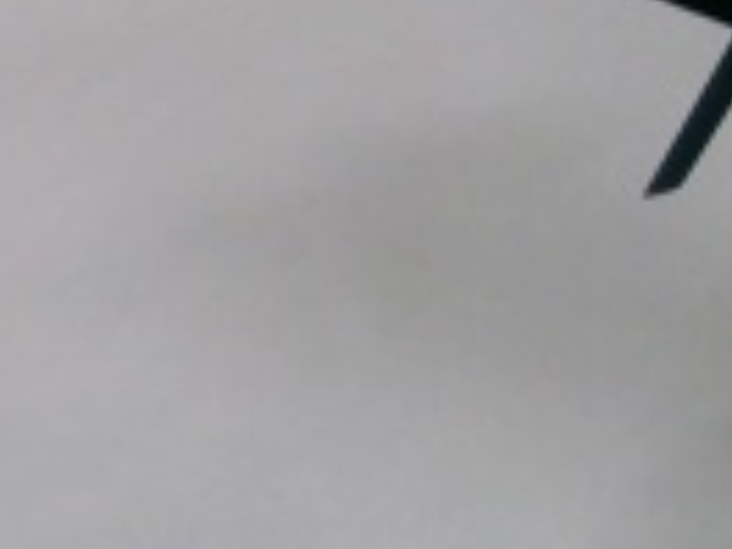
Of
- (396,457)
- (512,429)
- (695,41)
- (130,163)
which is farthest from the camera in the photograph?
(695,41)

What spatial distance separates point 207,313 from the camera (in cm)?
30.7

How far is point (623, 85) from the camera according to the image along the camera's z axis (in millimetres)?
514

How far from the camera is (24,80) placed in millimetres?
378

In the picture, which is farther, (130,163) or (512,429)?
(130,163)

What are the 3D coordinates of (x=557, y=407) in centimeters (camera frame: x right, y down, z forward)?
(4.5, 3.3, 32.3)

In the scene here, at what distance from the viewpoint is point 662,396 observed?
34.1 centimetres

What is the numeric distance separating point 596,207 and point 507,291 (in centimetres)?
7.4

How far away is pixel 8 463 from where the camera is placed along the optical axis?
243mm

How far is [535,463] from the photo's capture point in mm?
301

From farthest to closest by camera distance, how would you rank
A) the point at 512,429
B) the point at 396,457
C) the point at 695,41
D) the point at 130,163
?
the point at 695,41, the point at 130,163, the point at 512,429, the point at 396,457

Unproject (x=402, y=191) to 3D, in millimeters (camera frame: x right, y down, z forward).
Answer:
(10, -26, 392)

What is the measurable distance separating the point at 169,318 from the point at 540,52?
0.886 feet

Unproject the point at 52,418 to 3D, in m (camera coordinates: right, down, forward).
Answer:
(-0.068, 0.032, 0.257)

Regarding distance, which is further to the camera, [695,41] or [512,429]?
[695,41]

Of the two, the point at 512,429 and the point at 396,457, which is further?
the point at 512,429

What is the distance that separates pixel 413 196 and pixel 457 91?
9.0 centimetres

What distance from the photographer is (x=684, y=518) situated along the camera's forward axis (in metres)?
0.30

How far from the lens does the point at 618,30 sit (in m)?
0.56

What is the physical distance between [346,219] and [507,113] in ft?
0.39

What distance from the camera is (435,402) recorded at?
0.31 metres

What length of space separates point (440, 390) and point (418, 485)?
0.04 metres

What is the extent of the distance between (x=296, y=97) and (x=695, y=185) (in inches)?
5.54
